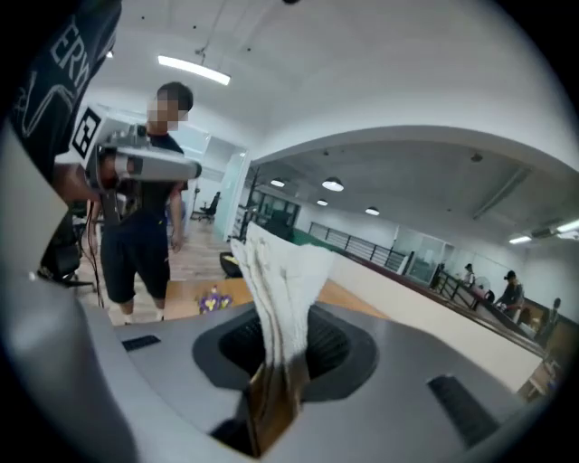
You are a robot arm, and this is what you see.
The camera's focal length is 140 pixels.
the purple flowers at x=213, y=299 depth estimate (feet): 1
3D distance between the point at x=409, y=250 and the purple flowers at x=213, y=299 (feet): 23
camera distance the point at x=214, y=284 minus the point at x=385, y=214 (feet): -15
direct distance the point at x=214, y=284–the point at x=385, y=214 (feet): 21
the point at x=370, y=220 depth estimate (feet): 20
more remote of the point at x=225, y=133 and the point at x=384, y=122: point at x=225, y=133
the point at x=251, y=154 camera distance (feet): 10
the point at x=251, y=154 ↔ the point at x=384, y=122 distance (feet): 9
